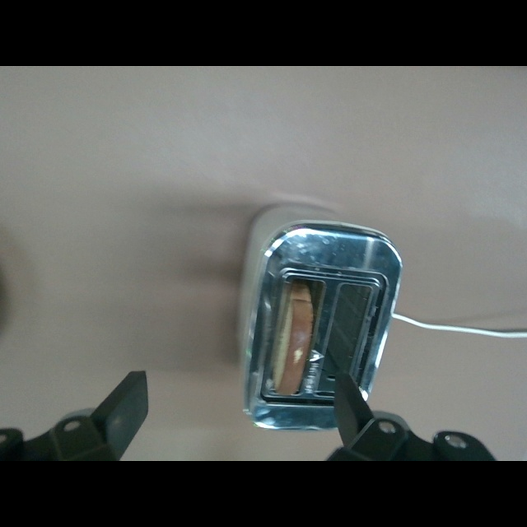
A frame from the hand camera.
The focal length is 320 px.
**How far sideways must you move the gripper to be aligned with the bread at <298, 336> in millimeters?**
right 45

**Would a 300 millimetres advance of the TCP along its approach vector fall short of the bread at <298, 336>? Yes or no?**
No

